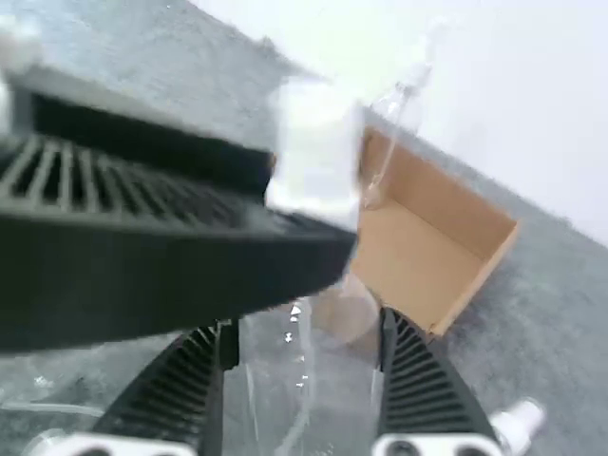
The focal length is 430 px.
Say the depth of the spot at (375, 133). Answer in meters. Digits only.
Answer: 0.372
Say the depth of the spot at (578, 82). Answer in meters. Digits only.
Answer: 0.391
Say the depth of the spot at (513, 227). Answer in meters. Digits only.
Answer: 0.331
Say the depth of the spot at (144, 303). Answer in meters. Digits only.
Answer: 0.065
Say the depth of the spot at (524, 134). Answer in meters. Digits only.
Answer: 0.437
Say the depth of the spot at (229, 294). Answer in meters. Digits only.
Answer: 0.076
